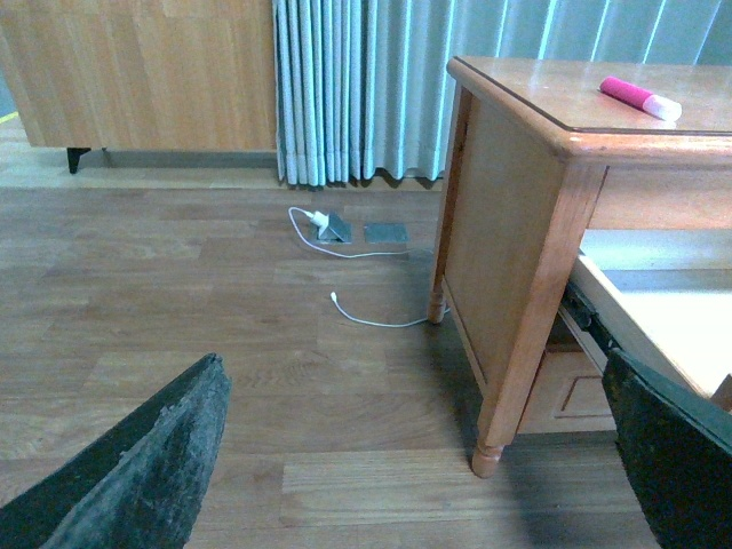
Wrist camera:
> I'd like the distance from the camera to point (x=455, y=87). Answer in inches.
Around 27.6 in.
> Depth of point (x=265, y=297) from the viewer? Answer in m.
1.041 m or so.
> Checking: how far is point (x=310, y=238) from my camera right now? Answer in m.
Estimated at 1.282 m.
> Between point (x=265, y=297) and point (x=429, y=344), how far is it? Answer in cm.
roughly 38.5 cm
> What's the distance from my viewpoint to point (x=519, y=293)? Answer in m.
Somewhere near 0.482 m.
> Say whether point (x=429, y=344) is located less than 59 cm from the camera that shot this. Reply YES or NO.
NO
